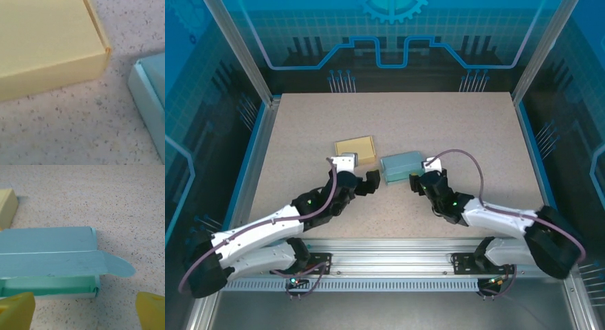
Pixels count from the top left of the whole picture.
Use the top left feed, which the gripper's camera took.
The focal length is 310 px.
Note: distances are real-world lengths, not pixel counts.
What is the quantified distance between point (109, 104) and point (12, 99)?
89mm

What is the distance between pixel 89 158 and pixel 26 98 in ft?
0.267

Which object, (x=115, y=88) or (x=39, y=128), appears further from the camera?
(x=115, y=88)

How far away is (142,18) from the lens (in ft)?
1.224

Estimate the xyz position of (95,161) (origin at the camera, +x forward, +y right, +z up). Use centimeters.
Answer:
(28.6, 1.2, -6.8)

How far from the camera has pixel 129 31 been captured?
36.1 centimetres

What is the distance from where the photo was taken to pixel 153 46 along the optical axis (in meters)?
0.353

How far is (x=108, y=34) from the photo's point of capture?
356 mm

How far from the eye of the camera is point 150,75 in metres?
0.281

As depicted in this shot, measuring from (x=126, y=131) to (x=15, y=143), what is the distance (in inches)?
3.85

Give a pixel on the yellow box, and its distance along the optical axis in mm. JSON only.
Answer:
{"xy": [9, 41], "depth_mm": 289}

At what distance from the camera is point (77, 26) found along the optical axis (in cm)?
30.5

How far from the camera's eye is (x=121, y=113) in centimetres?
31.0

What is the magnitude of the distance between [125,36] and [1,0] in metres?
0.135

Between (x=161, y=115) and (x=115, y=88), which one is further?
(x=115, y=88)

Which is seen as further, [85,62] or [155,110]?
[85,62]

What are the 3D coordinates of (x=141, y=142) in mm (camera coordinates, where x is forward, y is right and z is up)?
(297, 55, -56)

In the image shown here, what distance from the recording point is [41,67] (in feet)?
0.914
